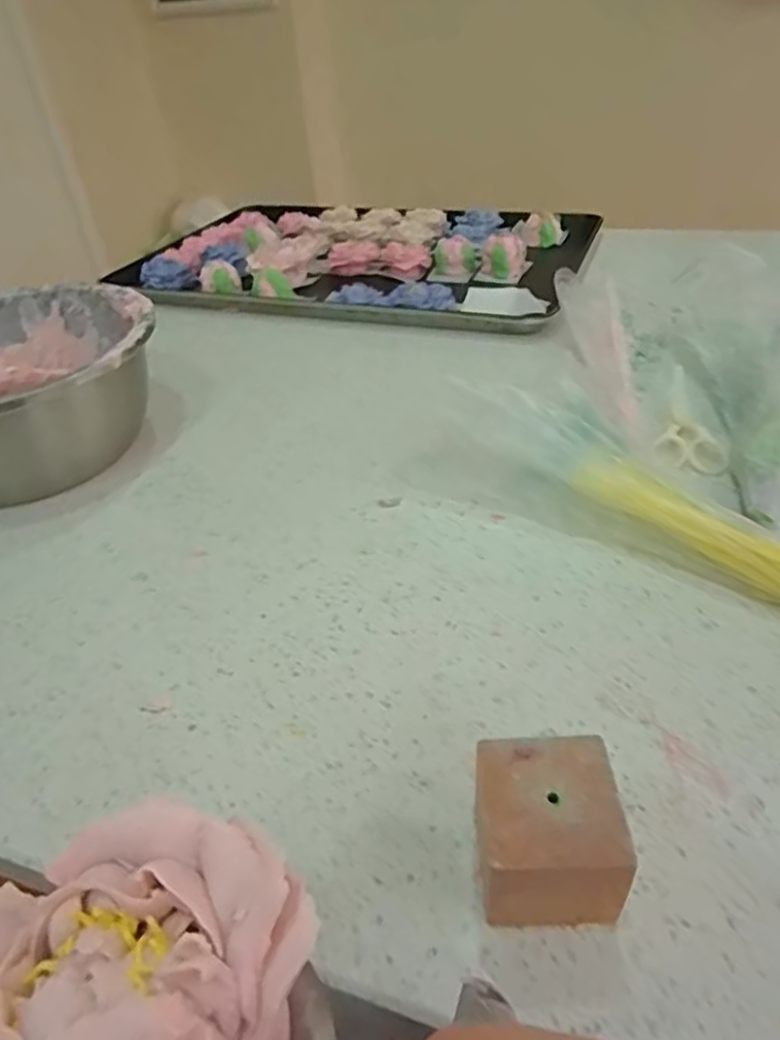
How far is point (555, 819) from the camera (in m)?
0.227
